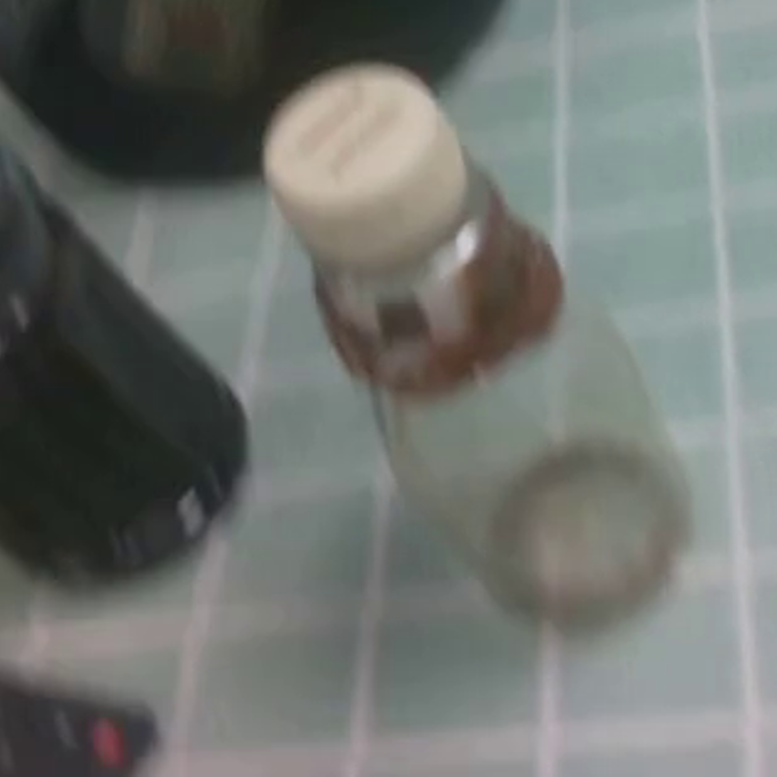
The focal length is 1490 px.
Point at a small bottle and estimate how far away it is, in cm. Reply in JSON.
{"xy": [524, 432], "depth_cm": 30.3}
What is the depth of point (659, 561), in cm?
37.1
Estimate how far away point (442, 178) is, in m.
0.260
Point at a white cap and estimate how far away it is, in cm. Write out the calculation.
Pixel: (366, 166)
Edges: (311, 81), (419, 253)
Size in the image = √((419 - 311)² + (253 - 81)²) = 203 px
Physical size ≈ 3.8 cm
Depth = focal length × physical size / size in the image = 1490 × 3.8 / 203 = 27.9 cm
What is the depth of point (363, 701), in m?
0.386
